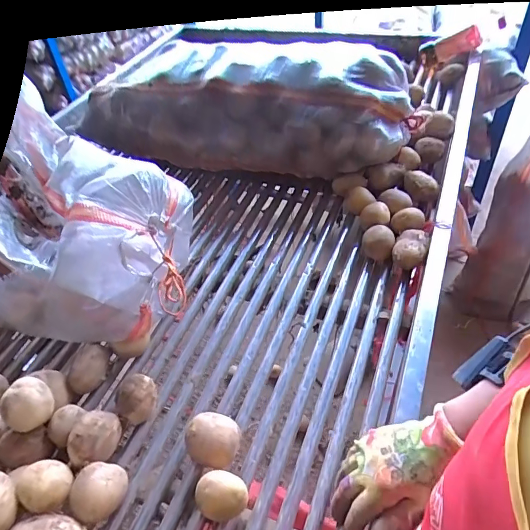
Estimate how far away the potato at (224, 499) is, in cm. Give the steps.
Edges: (194, 496), (248, 496)
True size ~ 5.9 cm
Apparent size = 248 - 194 = 54 px
Focal length ~ 420 px
Distance = focal length * true size / apparent size = 420 * 5.9 / 54 = 45.9 cm
